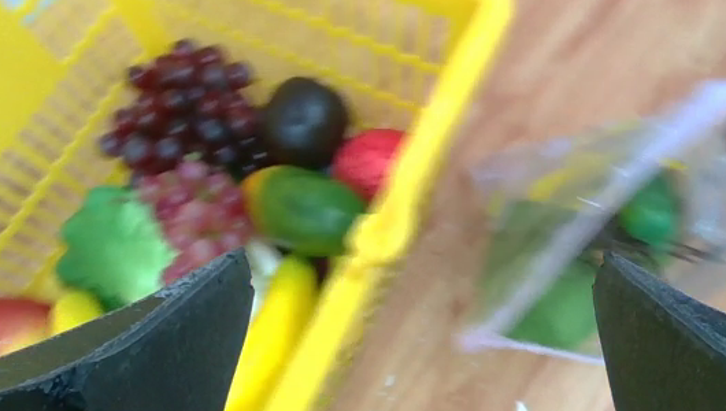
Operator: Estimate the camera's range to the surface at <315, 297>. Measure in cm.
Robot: 40.0 cm
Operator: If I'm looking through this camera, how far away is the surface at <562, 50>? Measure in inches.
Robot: 21.0 in
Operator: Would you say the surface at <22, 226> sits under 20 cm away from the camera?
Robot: no
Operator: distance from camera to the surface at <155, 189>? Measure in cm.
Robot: 39.7 cm
